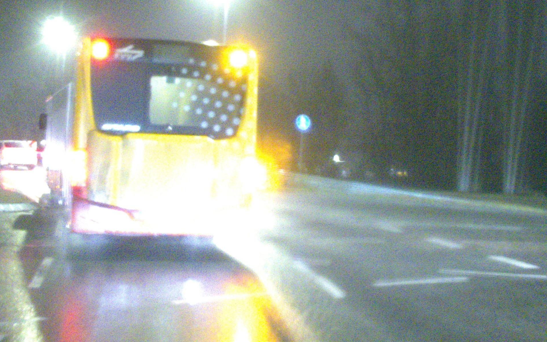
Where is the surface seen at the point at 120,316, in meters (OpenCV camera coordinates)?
(-1.98, 1.87, 12.77)

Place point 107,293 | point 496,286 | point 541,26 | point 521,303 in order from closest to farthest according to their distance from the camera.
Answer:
point 521,303 < point 496,286 < point 107,293 < point 541,26

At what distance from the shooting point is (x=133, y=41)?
12.8 meters

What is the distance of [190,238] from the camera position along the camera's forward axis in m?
13.0

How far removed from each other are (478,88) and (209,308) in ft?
103

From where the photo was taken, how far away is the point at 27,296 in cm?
1001

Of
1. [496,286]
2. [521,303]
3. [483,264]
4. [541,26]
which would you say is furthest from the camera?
[541,26]

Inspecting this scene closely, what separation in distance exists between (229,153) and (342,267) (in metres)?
2.29

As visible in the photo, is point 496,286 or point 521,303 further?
point 496,286

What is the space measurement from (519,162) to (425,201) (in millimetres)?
13340

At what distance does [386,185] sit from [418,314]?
70.0 ft

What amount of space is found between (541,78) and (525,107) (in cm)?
140

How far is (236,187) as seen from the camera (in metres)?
13.1

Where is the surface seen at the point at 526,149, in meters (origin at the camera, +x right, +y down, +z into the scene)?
(10.56, -0.90, 41.08)

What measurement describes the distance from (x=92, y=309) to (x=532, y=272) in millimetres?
6068

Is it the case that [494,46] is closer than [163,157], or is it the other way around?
[163,157]

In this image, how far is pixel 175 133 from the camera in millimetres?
12898

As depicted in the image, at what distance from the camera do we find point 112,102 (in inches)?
502

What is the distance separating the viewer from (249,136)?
13.1 m

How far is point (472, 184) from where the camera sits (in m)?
42.1

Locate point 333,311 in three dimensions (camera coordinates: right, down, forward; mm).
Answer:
(609, 1411, 9930)

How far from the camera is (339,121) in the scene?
41.7 meters

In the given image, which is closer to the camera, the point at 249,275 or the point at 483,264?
the point at 249,275
